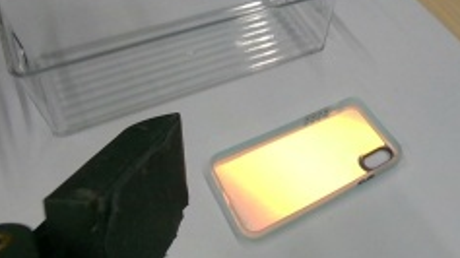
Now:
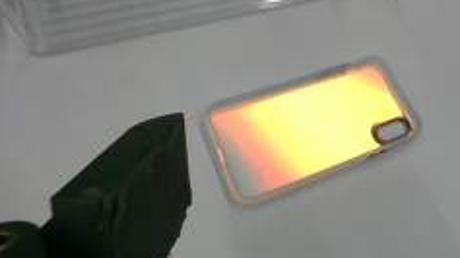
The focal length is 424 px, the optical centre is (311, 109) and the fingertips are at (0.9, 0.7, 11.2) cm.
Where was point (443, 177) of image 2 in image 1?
[431, 193]
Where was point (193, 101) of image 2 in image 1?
[196, 156]
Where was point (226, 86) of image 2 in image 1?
[223, 140]
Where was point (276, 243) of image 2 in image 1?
out of view
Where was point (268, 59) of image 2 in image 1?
[259, 112]
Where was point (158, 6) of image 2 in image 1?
[159, 82]
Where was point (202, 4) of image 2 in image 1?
[197, 75]
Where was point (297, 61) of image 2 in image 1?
[285, 111]
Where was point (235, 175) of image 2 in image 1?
[240, 213]
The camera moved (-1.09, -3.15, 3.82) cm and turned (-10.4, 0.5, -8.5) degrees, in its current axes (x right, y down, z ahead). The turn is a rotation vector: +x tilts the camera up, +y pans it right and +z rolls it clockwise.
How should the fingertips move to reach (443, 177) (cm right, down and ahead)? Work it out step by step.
In image 1: (431, 193)
Lens distortion: small
With the camera's turn undone = (431, 193) rotated by (10.4, -0.5, 8.5) degrees = (417, 131)
Shift in y = 131 − 177 = -46 px
Pixels from centre = 131 − 109 = 22 px
Depth = (focal length × move down − pixels from centre × move ahead) / shift = (424 × (-3.15) − 22 × 3.82) / (-46) = (-1335.6 − 84.04) / (-46) = -1419.64 / (-46) = 30.9 cm
Right of the camera = (x − centre x) × depth / focal length = (443 − 311) × 30.9 / 424 = 9.6 cm
Down from the camera = (y − centre y) × depth / focal length = (177 − 109) × 30.9 / 424 = 5.0 cm
From the fingertips = (right, down, depth) − fingertips = (9.6, 5.0, 30.9) − (0.9, 0.7, 11.2) = (8.7, 4.3, 19.7) cm
Would the fingertips close on that exact spot? no
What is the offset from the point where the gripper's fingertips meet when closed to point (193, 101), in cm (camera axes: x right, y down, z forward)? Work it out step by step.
In image 1: (196, 156)
Lens distortion: small
With the camera's turn undone = (196, 156) rotated by (10.4, -0.5, 8.5) degrees = (192, 61)
Shift in y = 61 − 101 = -40 px
Pixels from centre = 61 − 109 = -48 px
Depth = (focal length × move down − pixels from centre × move ahead) / shift = (424 × (-3.15) − (-48) × 3.82) / (-40) = (-1335.6 − (-183.36)) / (-40) = -1152.24 / (-40) = 28.8 cm
Right of the camera = (x − centre x) × depth / focal length = (193 − 311) × 28.8 / 424 = -8.0 cm
Down from the camera = (y − centre y) × depth / focal length = (101 − 109) × 28.8 / 424 = -0.5 cm
From the fingertips = (right, down, depth) − fingertips = (-8.0, -0.5, 28.8) − (0.9, 0.7, 11.2) = (-8.9, -1.2, 17.6) cm
Would the fingertips close on that exact spot? no
